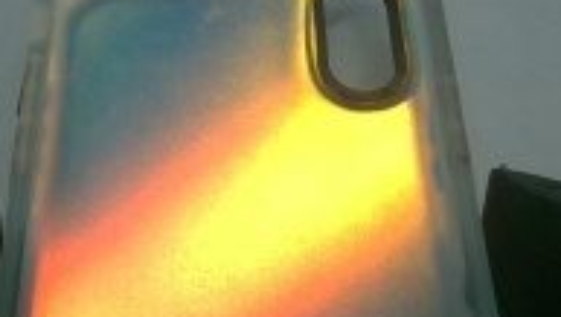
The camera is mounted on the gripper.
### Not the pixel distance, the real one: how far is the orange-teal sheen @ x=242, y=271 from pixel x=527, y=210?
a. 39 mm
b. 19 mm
a

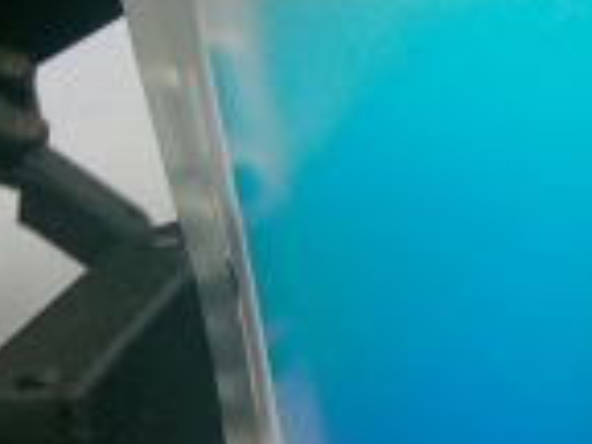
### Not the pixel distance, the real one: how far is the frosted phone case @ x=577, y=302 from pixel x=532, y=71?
21 mm.

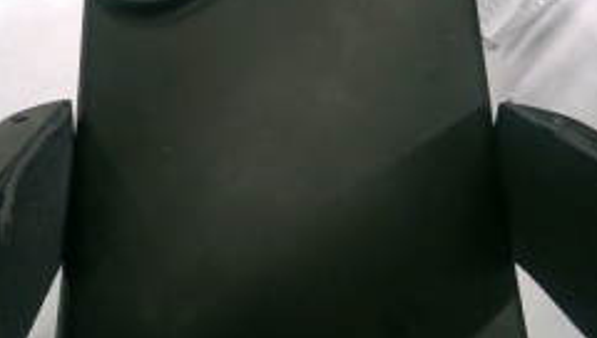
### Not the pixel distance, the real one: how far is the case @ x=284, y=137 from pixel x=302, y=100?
7 mm.

